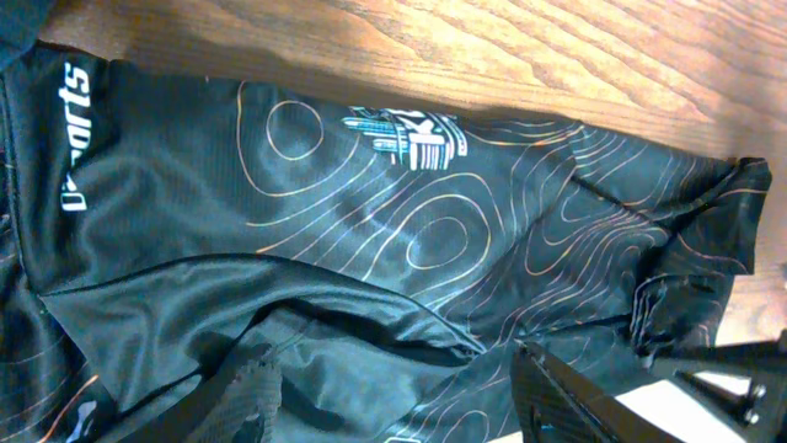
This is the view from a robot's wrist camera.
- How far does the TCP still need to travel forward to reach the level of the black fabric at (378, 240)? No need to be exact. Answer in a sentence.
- Moving straight along its axis, the tool tip reaches the level of the black fabric at (378, 240) after 11 cm.
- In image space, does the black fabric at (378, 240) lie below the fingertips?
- No.
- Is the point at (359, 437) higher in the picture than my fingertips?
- No.
